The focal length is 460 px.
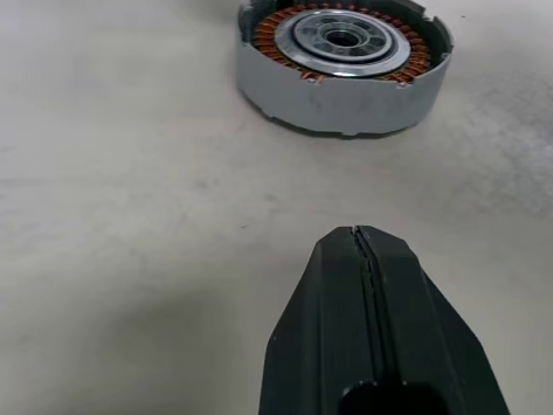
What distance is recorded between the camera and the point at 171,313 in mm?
131

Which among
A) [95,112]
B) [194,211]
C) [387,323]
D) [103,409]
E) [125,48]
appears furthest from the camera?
[125,48]

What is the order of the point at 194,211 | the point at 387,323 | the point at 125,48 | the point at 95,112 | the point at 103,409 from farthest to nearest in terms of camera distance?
the point at 125,48 > the point at 95,112 > the point at 194,211 > the point at 103,409 > the point at 387,323

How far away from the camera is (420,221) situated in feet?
0.52

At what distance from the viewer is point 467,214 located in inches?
6.28

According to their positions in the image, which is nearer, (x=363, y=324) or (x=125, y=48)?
(x=363, y=324)

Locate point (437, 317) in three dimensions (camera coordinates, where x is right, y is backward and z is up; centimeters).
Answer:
(2.4, -6.7, -1.6)

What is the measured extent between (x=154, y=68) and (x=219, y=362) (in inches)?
5.74

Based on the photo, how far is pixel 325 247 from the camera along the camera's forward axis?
3.35 inches

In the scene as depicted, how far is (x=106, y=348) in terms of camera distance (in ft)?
0.40

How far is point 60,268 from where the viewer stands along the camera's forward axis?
0.14 m

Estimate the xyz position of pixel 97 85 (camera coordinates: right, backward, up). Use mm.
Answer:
(-76, -203, 52)

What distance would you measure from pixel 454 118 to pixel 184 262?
133mm

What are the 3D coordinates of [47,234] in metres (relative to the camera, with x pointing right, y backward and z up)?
(-0.071, -0.149, -0.008)

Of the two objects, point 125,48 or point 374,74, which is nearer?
point 374,74

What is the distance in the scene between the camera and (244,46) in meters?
0.18

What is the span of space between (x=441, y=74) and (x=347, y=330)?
146 mm

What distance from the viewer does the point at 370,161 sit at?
178 mm

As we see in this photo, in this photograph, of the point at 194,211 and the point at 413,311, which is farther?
the point at 194,211

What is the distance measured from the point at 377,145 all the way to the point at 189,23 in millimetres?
128

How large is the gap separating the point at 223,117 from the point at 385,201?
0.08 m

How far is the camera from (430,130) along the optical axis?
19.2 cm
